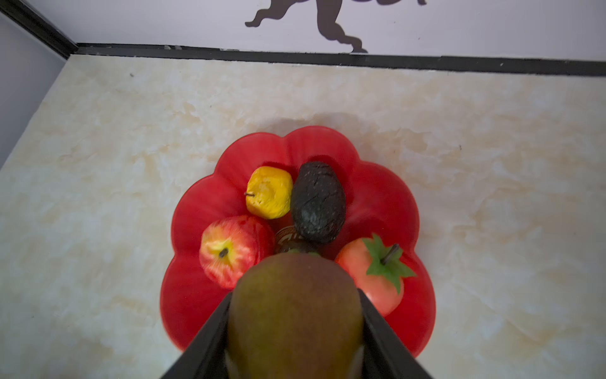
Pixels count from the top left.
Looking at this photo, what's the depth of the green-brown fruit seen at 295,321? -> Approximately 6.3 cm.
Looking at this photo, what's the depth of the part-filled fruit bowl seen at 196,210? -> Approximately 24.0 cm.
Looking at this photo, what's the depth of the point at 91,361? -> Approximately 25.2 cm.
Looking at this photo, what's the depth of the point at 249,68? -> Approximately 34.5 cm.
Looking at this photo, what's the depth of the point at 503,54? -> Approximately 28.7 cm.
Looking at this photo, what's the depth of the point at 432,216? -> Approximately 23.1 cm.
Find the distance between the point at 439,120 and the camera. -> That's 26.2 cm.
